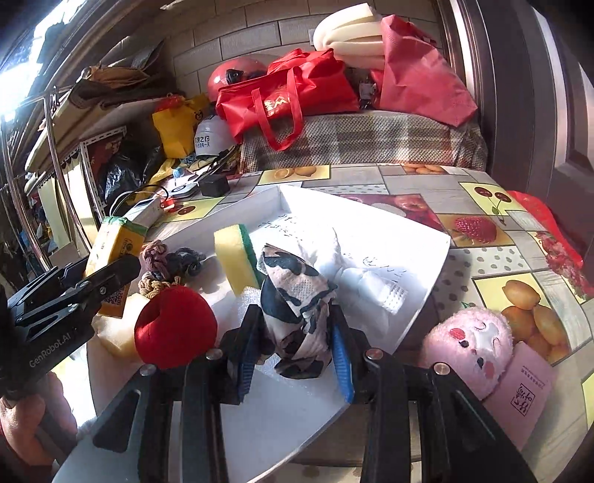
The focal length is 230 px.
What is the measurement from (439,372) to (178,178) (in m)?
0.870

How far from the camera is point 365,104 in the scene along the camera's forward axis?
2.001ft

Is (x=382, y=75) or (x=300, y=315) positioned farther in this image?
(x=382, y=75)

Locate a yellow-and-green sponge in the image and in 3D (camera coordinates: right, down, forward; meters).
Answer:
(236, 256), at (-0.044, 0.004, 0.172)

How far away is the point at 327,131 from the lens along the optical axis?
1.857ft

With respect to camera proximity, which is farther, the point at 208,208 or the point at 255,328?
the point at 208,208

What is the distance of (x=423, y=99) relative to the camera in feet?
1.375

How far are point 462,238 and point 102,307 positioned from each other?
1.207ft

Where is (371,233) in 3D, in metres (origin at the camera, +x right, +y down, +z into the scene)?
(0.083, -0.019, 0.236)

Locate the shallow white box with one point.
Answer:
[420,268]

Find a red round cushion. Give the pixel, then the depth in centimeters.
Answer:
[175, 327], 12.3 centimeters

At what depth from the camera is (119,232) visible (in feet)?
0.409

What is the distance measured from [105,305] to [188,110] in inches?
34.73

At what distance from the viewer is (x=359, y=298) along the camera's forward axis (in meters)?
0.149

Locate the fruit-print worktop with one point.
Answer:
[520, 230]

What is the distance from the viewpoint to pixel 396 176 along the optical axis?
0.412 meters

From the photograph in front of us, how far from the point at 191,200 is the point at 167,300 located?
41.6cm

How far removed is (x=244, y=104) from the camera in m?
0.552

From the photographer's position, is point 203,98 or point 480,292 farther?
point 203,98

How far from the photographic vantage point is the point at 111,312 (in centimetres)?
11.7

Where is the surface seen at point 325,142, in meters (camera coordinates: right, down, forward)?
(0.086, -0.304, 0.587)

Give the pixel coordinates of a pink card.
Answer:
(520,390)

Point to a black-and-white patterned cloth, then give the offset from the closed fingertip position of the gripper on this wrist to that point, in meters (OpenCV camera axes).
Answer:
[297,297], offset (0.000, -0.015, -0.026)
